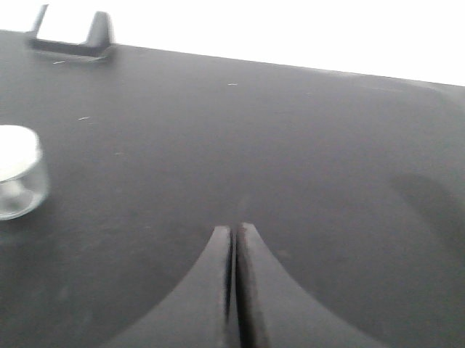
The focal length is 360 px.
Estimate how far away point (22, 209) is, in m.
0.389
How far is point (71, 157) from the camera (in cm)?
48.9
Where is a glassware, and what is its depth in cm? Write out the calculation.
Pixel: (18, 173)
Opposite edges: (25, 127), (25, 214)
Span in pixels = 214 − 127 = 87 px
Physical span ≈ 9.6 cm
Depth = focal length × physical span ÷ span in pixels = 360 × 9.6 ÷ 87 = 39.7 cm
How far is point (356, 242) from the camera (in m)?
0.419
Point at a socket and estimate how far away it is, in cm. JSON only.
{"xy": [70, 32], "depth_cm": 72.2}
